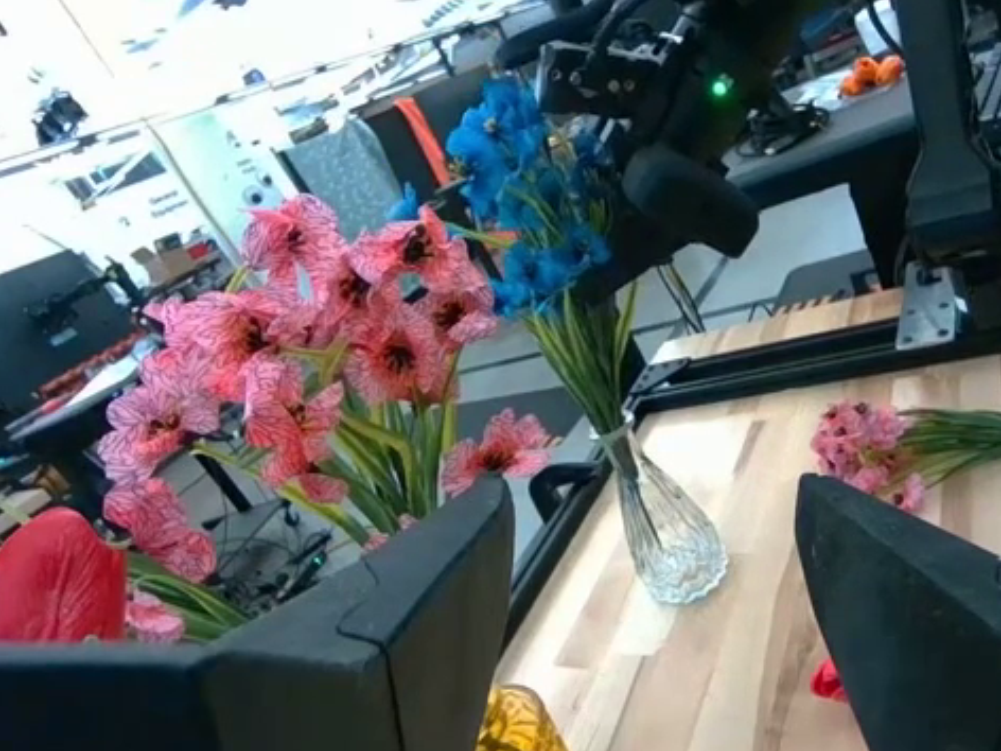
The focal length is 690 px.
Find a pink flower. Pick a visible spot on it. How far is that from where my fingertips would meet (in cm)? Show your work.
Where the fingertips would meet: at (659, 502), depth ≈ 11.0 cm
Pink flower: at (512, 450), depth ≈ 21.0 cm
Forward = object depth - fingertip depth = 21.0 - 11.0 = 10.0 cm
Right of the fingertips ≈ -3.6 cm
Down from the fingertips ≈ 0.2 cm
Total distance = √(forward² + right² + down²) = √(10.0² + (-3.6)² + 0.2²) = 10.6 cm
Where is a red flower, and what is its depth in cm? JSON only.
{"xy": [54, 584], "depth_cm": 15.7}
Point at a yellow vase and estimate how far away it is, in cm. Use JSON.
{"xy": [512, 707], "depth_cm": 37.4}
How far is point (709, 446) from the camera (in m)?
0.66
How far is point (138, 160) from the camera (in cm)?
486.7
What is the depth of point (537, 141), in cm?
31.9
